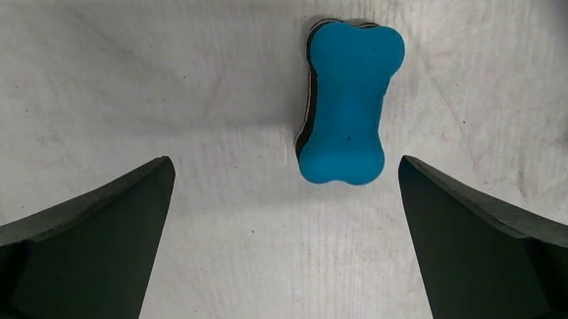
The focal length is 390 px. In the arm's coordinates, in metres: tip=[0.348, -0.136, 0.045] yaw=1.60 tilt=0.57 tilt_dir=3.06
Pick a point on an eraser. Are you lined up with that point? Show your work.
Eraser: at (348, 103)
Going straight down, the gripper lands at: (281, 132)
Gap right in the picture ~ 0.028 m
Gap up in the picture ~ 0.019 m
Picture right, in the arm's axes = (cos(yaw), sin(yaw)) = (cos(1.60), sin(1.60)) = (-0.029, 1.000)
Picture up, in the arm's axes = (-sin(yaw), cos(yaw)) = (-1.000, -0.029)
Move = gap right * picture right + gap up * picture up = 0.028 * (-0.029, 1.000) + 0.019 * (-1.000, -0.029) = (-0.020, 0.027) m
Goal = tip + move = (0.348, -0.136) + (-0.020, 0.027) = (0.328, -0.109) m
Distance to move = sqrt((-0.020)**2 + 0.027**2) = 0.034 m
Lined up (within 0.02 m)? 0.034 >= 0.02, so no
